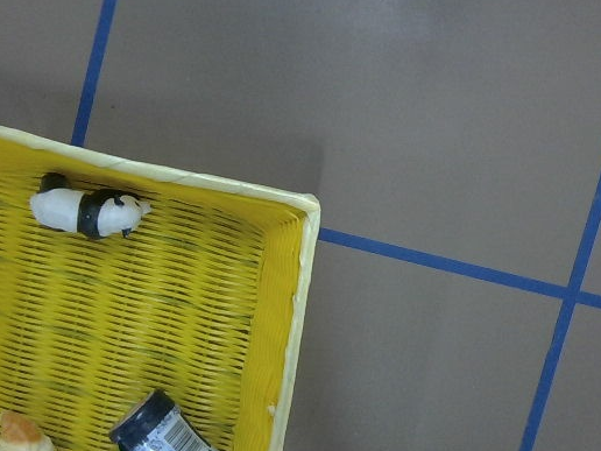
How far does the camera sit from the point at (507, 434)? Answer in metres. 0.433 metres
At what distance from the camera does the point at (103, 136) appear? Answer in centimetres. 42.1 centimetres
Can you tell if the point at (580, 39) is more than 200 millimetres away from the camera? Yes
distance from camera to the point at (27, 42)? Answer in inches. 16.4 inches
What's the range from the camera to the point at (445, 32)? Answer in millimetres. 403 millimetres
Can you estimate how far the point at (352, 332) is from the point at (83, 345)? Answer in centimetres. 21.2 centimetres
